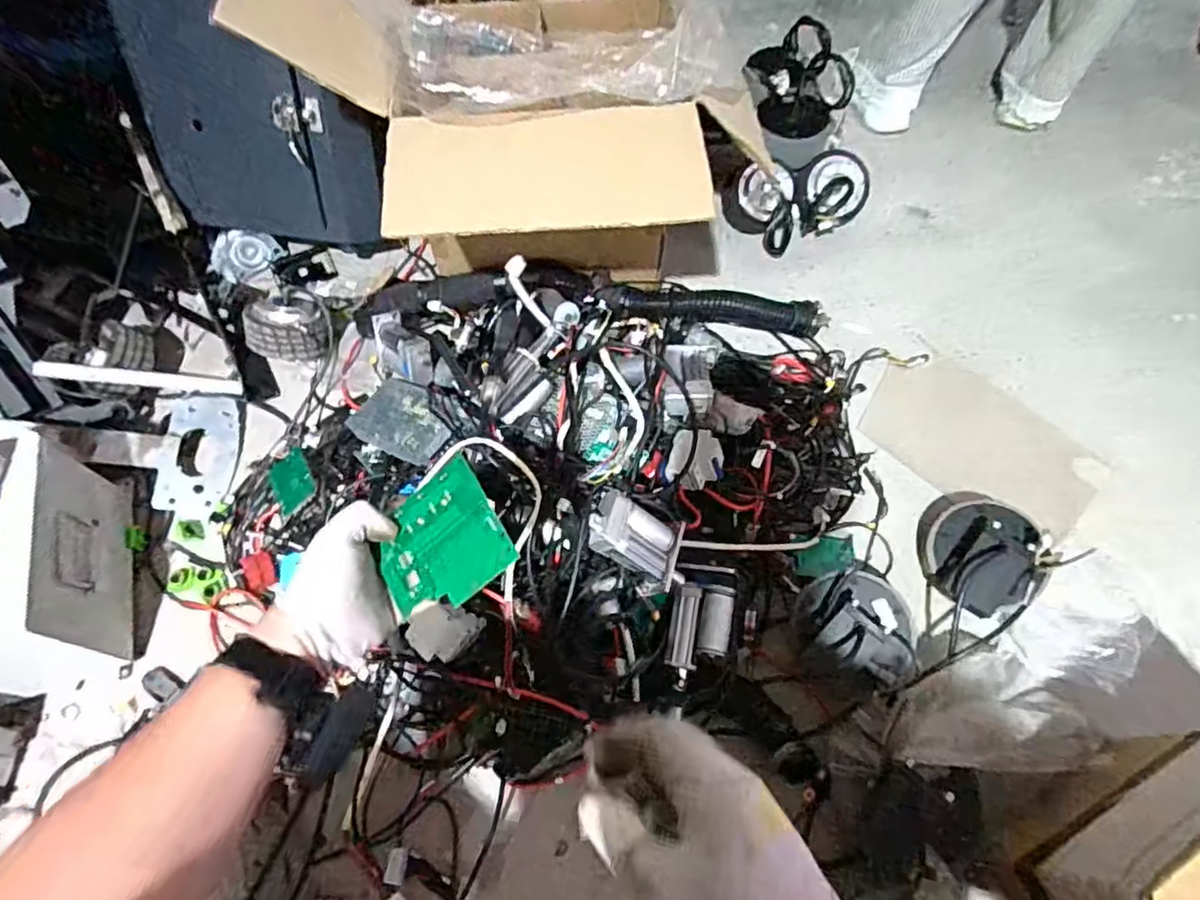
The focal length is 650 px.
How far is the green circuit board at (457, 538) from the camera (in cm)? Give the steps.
Endpoints: (382, 577), (496, 514)
Real size ≈ 9.7 cm
Size in the image = √((496 − 382)² + (577 − 514)²) = 130 px
Distance = focal length × real size / size in the image = 650 × 9.7 / 130 = 48.5 cm
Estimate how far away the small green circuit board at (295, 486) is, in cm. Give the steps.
Endpoints: (281, 457), (302, 507)
Real size ≈ 8.1 cm
Size in the image = √((302 − 281)² + (507 − 457)²) = 54 px
Distance = focal length × real size / size in the image = 650 × 8.1 / 54 = 97.5 cm
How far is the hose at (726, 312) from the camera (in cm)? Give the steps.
Endpoints: (597, 295), (827, 320)
Real size ≈ 36.9 cm
Size in the image = √((827 − 597)² + (320 − 295)²) = 231 px
Distance = focal length × real size / size in the image = 650 × 36.9 / 231 = 103.8 cm
